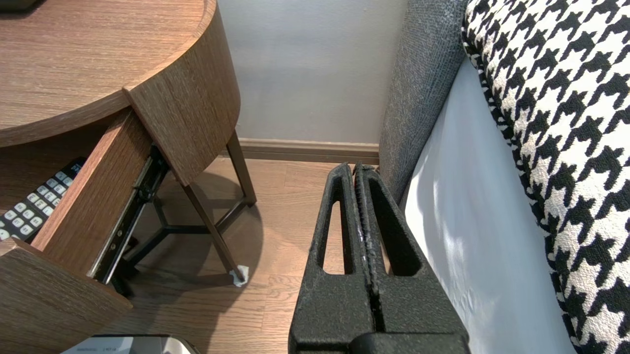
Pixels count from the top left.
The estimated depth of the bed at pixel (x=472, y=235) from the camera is 28.1 cm.
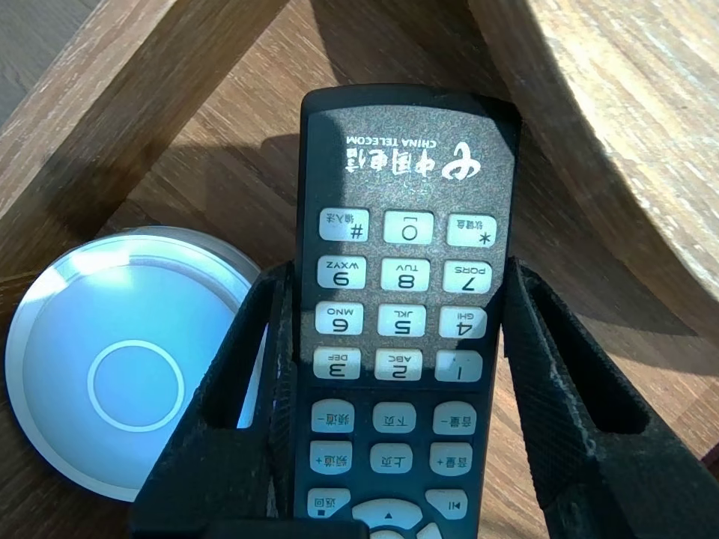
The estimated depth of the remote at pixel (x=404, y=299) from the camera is 9.4 cm.
